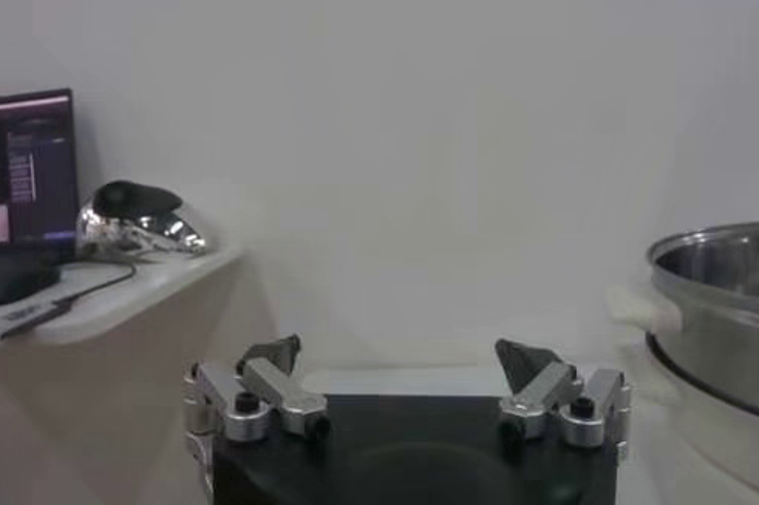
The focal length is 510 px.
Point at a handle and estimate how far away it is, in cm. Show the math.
Location: (642, 308)
Endpoints: (608, 308), (677, 308)
Size in pixels = 677 - 608 = 69 px
True size: about 4.8 cm
Distance from the camera = focal length * true size / size in pixels = 510 * 4.8 / 69 = 35.5 cm
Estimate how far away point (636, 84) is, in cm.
65.8
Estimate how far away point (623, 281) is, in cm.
69.6
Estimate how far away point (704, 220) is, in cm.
66.6
